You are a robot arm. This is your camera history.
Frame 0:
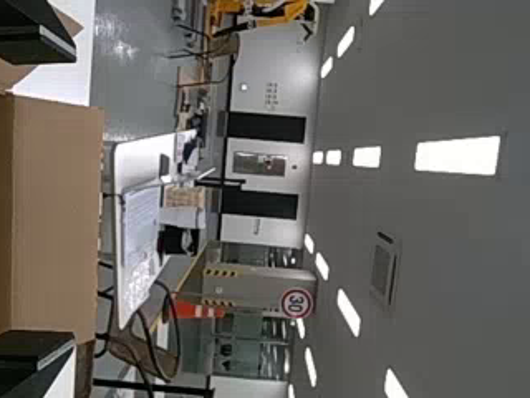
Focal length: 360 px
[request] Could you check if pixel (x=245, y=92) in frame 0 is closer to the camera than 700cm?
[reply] No.
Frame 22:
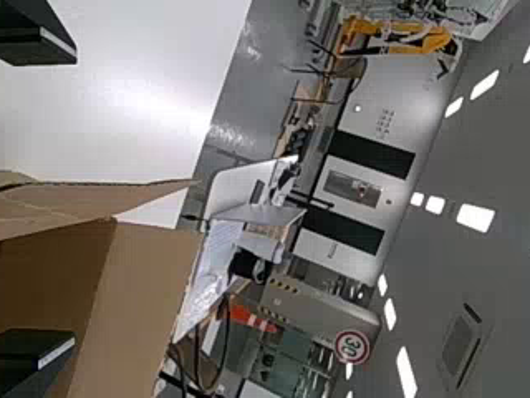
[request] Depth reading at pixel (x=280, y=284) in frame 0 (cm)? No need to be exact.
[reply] Approx. 832cm.
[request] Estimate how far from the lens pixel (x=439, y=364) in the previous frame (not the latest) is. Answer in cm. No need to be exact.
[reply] Approx. 296cm.
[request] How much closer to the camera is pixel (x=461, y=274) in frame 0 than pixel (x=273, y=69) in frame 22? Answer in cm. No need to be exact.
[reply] 68cm.
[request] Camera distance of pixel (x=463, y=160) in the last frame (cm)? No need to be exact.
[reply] Approx. 663cm.
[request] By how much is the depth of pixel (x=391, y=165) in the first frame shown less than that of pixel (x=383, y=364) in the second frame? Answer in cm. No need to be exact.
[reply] 211cm.
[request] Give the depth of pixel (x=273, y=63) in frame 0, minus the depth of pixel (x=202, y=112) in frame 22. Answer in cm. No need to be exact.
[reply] 957cm.
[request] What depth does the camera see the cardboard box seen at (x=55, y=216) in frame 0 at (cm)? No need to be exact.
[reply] Approx. 29cm.
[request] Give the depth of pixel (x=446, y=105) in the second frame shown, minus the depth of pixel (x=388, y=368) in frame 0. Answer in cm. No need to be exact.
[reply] 586cm.
